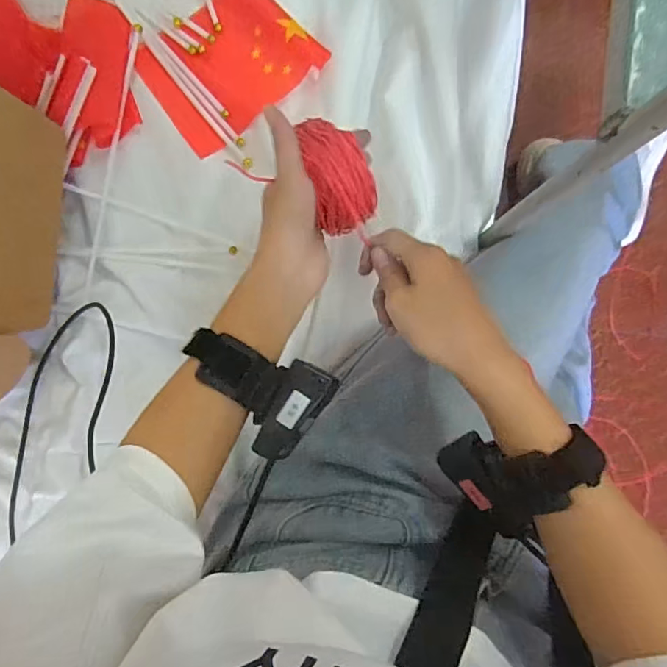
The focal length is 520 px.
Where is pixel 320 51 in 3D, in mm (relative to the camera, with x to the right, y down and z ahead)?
(-15, -271, 508)

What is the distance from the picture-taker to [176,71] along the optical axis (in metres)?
0.513

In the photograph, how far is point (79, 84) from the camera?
49.8cm

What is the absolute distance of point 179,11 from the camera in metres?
0.517

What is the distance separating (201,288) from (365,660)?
0.353 m

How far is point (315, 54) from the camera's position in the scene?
0.510 metres

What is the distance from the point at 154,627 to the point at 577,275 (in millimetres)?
445

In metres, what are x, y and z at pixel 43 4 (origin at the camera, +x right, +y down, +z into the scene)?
(-0.305, -0.344, 0.522)

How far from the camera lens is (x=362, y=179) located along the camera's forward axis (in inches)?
14.87

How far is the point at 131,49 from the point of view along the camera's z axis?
505 millimetres

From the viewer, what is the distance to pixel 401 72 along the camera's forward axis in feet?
1.662

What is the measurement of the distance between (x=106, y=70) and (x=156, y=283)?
21.6cm

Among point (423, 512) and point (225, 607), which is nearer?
point (225, 607)

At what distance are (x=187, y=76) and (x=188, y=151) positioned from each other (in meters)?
0.075

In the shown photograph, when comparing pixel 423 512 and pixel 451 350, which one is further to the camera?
pixel 423 512

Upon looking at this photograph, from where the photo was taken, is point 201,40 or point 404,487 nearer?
point 404,487

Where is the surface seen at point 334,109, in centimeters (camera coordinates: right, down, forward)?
(-0.1, -21.9, 51.8)

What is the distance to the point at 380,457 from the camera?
40.7cm

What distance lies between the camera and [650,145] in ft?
2.879

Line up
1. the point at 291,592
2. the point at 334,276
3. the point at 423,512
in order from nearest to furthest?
the point at 291,592
the point at 423,512
the point at 334,276

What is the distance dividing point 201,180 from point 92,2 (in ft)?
0.730

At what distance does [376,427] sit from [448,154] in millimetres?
267

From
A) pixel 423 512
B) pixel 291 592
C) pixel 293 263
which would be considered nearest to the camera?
pixel 291 592
